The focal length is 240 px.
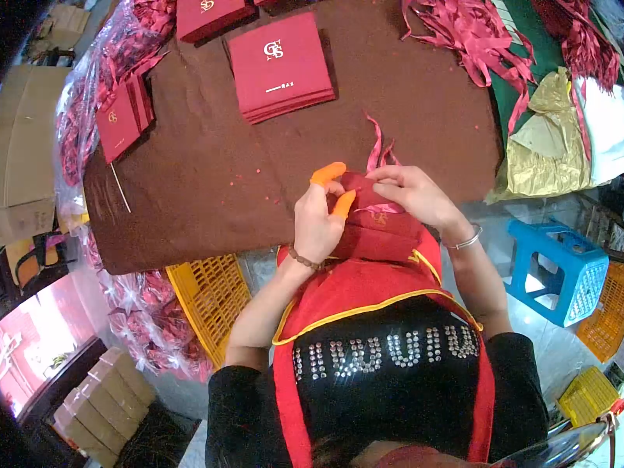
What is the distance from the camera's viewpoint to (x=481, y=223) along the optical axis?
0.802m

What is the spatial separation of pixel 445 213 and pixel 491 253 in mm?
852

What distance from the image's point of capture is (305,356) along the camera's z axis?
18.7cm

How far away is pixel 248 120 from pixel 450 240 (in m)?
0.341

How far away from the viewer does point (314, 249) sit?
0.285 m

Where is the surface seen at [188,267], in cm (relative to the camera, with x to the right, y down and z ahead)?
(-39.9, 10.5, 69.5)

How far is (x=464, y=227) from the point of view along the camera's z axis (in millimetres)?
253

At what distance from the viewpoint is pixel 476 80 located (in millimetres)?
264

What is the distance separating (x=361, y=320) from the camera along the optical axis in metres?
0.208

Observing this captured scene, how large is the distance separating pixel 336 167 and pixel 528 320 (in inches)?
57.04

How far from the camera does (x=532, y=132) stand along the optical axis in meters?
0.256

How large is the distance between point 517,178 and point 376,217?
275 millimetres

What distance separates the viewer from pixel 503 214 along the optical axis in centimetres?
78.3

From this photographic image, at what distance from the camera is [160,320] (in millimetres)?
561

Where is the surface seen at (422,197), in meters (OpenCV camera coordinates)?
(0.130, -0.044, 0.261)

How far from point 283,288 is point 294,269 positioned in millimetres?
31

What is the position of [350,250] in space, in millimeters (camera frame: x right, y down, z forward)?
(57, 24, 355)
